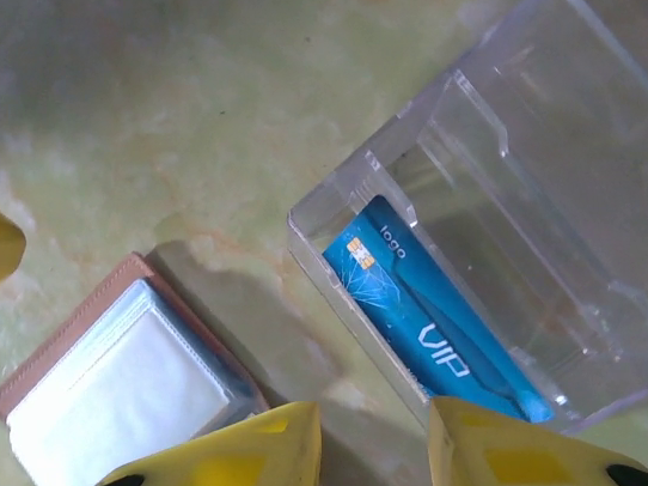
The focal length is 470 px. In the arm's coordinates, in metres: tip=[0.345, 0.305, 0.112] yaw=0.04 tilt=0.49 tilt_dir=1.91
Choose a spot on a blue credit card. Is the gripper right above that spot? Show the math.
Blue credit card: at (387, 271)
Going straight down, the gripper lands at: (405, 348)
Error right in the picture ≈ -0.005 m
Error up in the picture ≈ 0.028 m
Picture right, in the arm's axes = (cos(yaw), sin(yaw)) = (cos(0.04), sin(0.04)) = (0.999, 0.040)
Picture up, in the arm's axes = (-sin(yaw), cos(yaw)) = (-0.040, 0.999)
Move = error right · picture right + error up · picture up = -0.005 · (0.999, 0.040) + 0.028 · (-0.040, 0.999) = (-0.006, 0.028) m
Target = tip + move = (0.345, 0.305) + (-0.006, 0.028) = (0.339, 0.333) m
Distance to move = √((-0.006)² + 0.028²) = 0.029 m
Lined up (within 0.02 m)? 0.029 ≥ 0.02, so no
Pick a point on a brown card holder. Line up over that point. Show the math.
Brown card holder: at (135, 268)
Going straight down, the gripper lands at: (405, 348)
Error right in the picture ≈ -0.118 m
Error up in the picture ≈ 0.031 m
Picture right, in the arm's axes = (cos(yaw), sin(yaw)) = (cos(0.04), sin(0.04)) = (0.999, 0.040)
Picture up, in the arm's axes = (-sin(yaw), cos(yaw)) = (-0.040, 0.999)
Move = error right · picture right + error up · picture up = -0.118 · (0.999, 0.040) + 0.031 · (-0.040, 0.999) = (-0.119, 0.026) m
Target = tip + move = (0.345, 0.305) + (-0.119, 0.026) = (0.226, 0.331) m
Distance to move = √((-0.119)² + 0.026²) = 0.122 m
Lined up before moving (within 0.02 m)? 0.122 ≥ 0.02, so no
